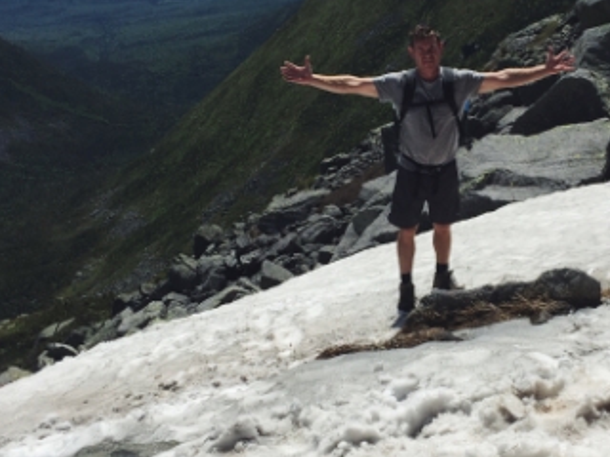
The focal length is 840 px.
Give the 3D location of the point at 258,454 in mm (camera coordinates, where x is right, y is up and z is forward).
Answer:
(-507, -2517, 9432)

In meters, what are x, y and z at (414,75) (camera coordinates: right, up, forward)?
(1.67, 2.34, 12.62)

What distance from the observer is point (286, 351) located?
14237 mm

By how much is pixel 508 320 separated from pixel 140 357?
23.2 ft

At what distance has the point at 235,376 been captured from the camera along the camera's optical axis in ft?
45.0

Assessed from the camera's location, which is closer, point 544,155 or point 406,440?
point 406,440

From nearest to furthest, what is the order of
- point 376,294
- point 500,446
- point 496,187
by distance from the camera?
point 500,446
point 376,294
point 496,187

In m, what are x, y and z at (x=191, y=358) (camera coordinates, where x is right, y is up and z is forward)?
(-1.94, -2.26, 14.80)

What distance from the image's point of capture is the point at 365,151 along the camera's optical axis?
5248 cm

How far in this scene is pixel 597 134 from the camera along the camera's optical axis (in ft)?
77.2

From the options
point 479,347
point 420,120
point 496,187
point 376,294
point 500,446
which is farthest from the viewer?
point 496,187

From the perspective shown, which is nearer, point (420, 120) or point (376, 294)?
point (420, 120)

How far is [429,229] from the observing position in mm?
22536

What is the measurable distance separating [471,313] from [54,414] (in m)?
7.13

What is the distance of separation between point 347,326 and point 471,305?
8.08 feet

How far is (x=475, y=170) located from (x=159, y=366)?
43.0 feet

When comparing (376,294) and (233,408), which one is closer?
(233,408)

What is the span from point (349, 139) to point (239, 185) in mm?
13744

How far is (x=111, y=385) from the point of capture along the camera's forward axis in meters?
15.0

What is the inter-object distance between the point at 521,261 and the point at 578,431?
7.64 meters

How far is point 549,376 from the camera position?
9.57 meters

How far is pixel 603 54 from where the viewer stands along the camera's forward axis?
28214 mm

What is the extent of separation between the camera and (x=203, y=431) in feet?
35.6
